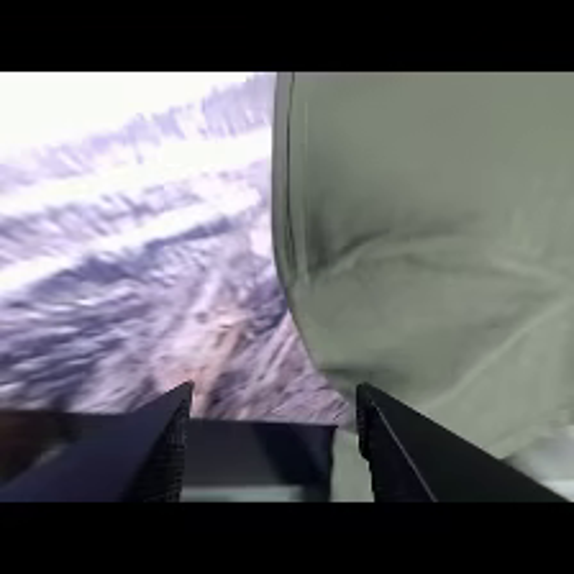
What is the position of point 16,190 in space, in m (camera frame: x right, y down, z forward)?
(-0.075, -0.031, 0.183)

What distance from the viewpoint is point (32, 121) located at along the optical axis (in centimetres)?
17.4

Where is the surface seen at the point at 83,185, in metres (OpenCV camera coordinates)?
(-0.057, -0.034, 0.191)

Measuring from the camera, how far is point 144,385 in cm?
24.8

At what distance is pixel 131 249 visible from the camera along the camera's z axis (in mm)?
211

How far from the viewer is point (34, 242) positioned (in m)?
0.20

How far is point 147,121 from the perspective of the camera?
0.615 feet

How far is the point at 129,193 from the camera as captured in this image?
0.20 meters

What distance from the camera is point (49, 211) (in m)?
0.19

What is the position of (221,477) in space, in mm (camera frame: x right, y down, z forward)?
(-22, 89, 303)

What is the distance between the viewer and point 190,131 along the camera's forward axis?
0.20 meters

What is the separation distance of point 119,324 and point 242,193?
0.216 ft

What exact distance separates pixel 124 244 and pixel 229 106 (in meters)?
0.06

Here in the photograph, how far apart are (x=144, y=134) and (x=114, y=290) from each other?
0.06 m

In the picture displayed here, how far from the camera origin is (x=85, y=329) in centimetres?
22.2

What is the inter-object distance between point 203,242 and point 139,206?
0.093 feet

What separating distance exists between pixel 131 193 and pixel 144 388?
8.7cm

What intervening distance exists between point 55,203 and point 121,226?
23 mm
